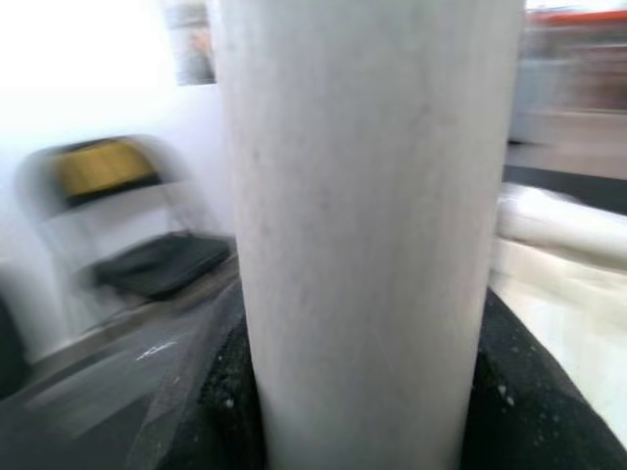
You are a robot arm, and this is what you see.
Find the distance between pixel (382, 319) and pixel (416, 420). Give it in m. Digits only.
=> 0.017
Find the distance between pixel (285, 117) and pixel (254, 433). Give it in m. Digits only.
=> 0.047
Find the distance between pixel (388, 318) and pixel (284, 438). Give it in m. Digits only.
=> 0.027
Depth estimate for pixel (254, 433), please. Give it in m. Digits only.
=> 0.061
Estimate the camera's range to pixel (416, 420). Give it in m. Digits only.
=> 0.056
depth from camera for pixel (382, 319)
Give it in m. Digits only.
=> 0.052
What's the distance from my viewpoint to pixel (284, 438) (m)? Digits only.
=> 0.061
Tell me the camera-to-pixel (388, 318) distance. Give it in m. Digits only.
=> 0.052
